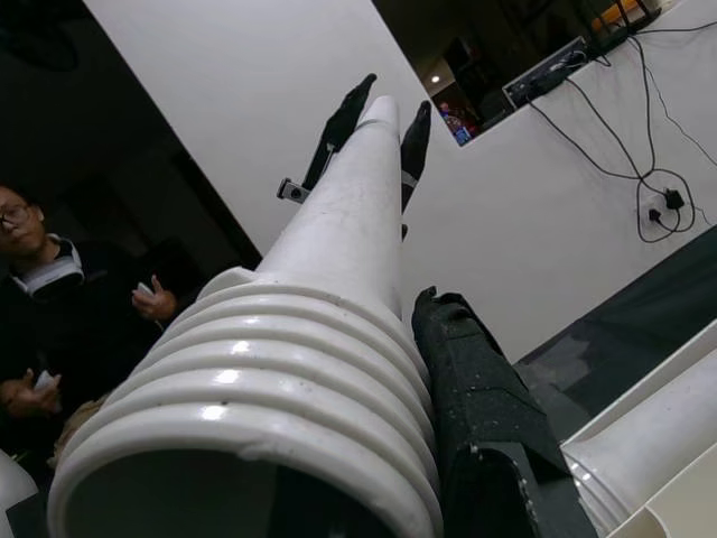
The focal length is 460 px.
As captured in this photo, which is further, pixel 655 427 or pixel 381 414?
pixel 655 427

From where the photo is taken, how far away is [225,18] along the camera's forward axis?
1128 millimetres

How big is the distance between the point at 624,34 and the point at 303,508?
1382 mm

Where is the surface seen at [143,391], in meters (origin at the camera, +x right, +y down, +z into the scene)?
(-0.031, 0.018, 0.064)

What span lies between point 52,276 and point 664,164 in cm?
166.8

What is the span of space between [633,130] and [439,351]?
1319 millimetres

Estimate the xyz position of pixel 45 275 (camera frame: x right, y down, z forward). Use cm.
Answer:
(-86.8, 3.5, 124.2)

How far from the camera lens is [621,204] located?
46.77 inches

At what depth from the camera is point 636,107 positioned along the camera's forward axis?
1.139 m

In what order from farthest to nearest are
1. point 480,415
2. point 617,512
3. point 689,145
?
1. point 689,145
2. point 617,512
3. point 480,415

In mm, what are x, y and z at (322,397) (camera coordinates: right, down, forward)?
(-5, 18, 62)

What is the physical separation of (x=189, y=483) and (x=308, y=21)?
1223mm

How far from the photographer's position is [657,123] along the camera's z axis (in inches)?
45.07

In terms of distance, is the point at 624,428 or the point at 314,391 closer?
the point at 314,391

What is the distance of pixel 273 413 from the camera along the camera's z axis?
59mm

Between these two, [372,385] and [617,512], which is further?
[617,512]

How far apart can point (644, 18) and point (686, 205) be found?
483 millimetres

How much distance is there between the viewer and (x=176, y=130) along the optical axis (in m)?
1.194

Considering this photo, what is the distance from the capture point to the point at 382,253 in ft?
0.386

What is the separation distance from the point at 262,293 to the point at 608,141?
4.299 ft

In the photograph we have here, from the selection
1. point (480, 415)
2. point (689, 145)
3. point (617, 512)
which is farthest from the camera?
point (689, 145)

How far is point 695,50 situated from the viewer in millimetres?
1122

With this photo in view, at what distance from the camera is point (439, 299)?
0.103 metres
